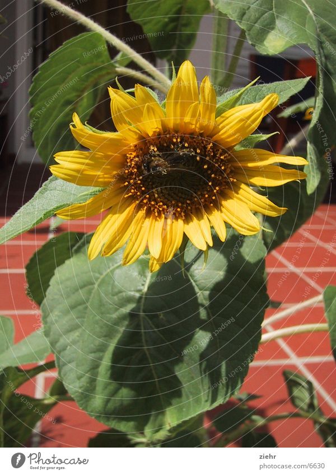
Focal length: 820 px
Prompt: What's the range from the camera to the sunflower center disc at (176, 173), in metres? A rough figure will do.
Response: 0.53

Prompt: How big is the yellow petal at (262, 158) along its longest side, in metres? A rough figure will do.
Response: 0.05

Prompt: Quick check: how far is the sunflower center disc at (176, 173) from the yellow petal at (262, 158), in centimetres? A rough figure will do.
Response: 6

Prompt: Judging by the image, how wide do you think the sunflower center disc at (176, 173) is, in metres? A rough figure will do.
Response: 0.07

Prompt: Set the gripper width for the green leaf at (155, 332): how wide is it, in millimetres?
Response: 142

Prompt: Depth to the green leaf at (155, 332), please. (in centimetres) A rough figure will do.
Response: 53

